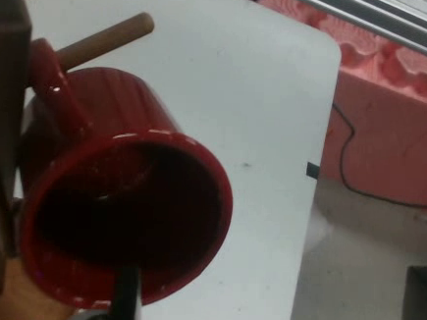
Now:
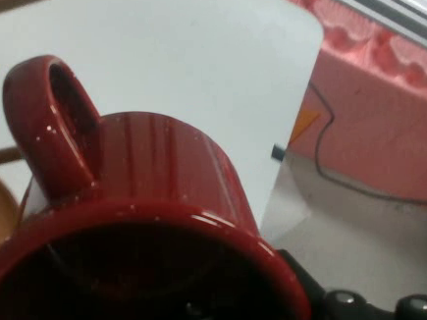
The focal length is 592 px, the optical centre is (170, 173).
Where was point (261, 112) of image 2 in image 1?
[291, 131]
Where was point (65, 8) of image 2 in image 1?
hidden
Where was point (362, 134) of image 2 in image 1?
[375, 146]
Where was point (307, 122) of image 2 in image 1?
hidden
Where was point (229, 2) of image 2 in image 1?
[248, 29]
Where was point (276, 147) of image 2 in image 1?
[310, 165]
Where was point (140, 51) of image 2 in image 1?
[170, 82]
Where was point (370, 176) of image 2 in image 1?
[385, 186]
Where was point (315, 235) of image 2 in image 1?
[337, 249]
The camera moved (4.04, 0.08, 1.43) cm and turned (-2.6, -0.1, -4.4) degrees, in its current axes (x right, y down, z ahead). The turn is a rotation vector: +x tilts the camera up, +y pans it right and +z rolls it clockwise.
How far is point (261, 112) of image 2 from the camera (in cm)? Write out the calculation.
In image 1: (291, 131)
Lens distortion: small
With the camera's turn undone = (291, 131) rotated by (2.6, 0.1, 4.4) degrees = (296, 113)
Shift in x = 296 - 261 = 35 px
Pixels from centre = 296 - 170 = 126 px
Depth = (focal length * move right - pixels from centre * move ahead) / shift = (592 * 4.04 - 126 * 1.43) / 35 = (2391.68 - 180.18) / 35 = 2211.5 / 35 = 63.2 cm
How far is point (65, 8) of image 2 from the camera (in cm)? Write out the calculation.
In image 1: hidden, so can't triangulate
Depth by eye ~ 60.3 cm
